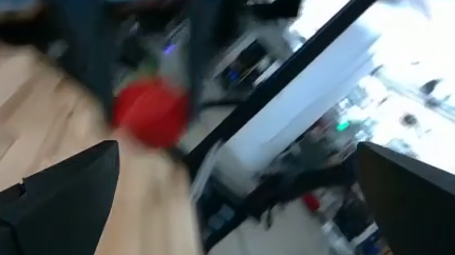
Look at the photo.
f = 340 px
**Question:** What distance is the strawberry from the camera at in cm?
**Answer:** 12.3 centimetres.

**Question:** I'm about to grab the strawberry. How wide is it in cm?
**Answer:** 2.8 centimetres.

